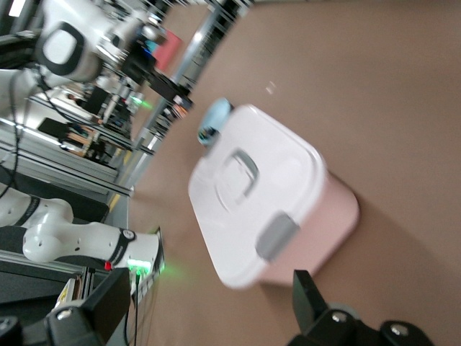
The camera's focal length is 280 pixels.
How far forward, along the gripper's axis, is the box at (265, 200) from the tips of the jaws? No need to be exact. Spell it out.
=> Nine inches.
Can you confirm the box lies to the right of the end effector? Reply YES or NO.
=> YES.
